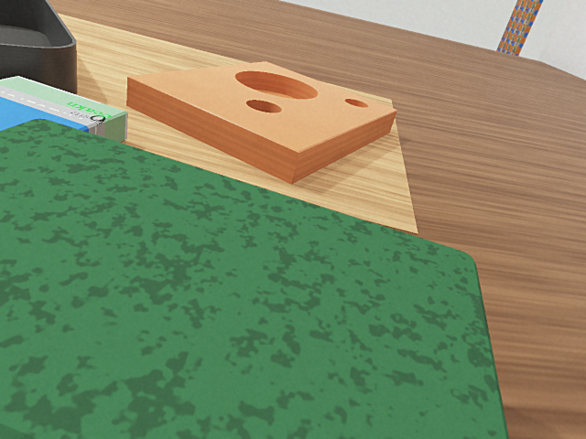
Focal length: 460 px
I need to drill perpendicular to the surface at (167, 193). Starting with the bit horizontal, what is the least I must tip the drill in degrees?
90

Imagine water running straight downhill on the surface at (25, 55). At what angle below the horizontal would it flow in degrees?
90

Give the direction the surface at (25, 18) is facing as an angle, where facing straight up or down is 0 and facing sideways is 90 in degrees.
90

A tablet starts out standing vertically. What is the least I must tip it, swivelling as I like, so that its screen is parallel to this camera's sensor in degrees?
30

